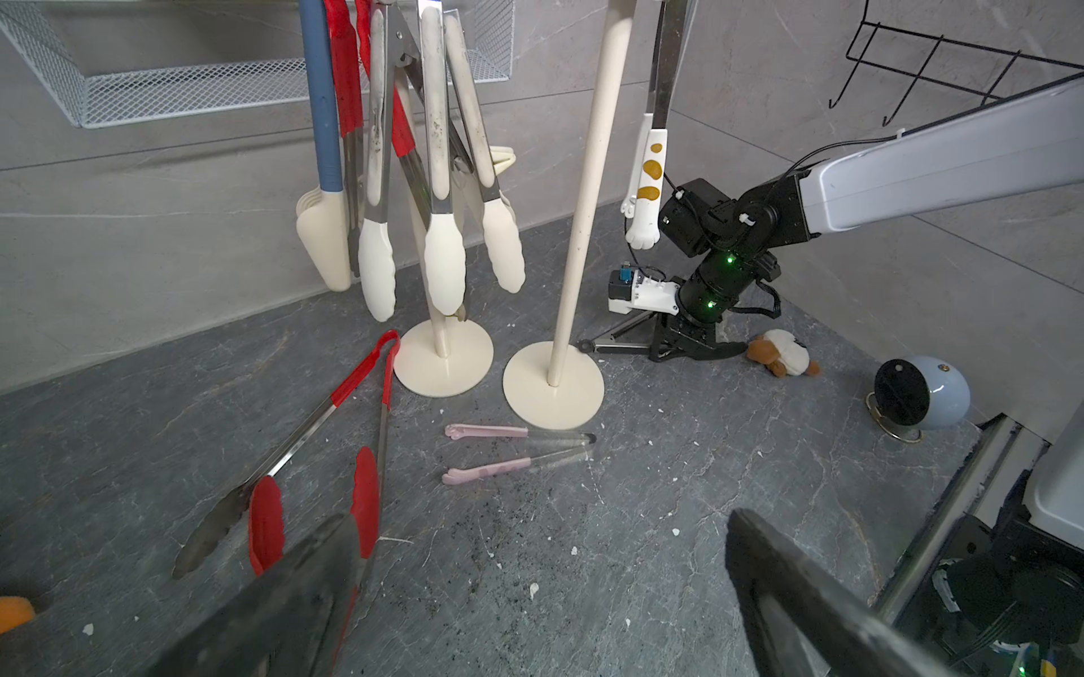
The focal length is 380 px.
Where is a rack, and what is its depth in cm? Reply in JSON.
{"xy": [110, 100], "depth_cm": 35.1}
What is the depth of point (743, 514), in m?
0.092
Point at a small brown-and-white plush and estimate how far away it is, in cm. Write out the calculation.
Location: (777, 348)
Opposite edges: (756, 337), (815, 375)
Span in the image = √((815 − 756)² + (375 − 337)²) = 70 px
Physical span ≈ 10.0 cm
Depth = focal length × physical span / span in the image = 380 × 10.0 / 70 = 54.3 cm
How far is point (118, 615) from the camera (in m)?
0.330
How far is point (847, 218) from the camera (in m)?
0.324
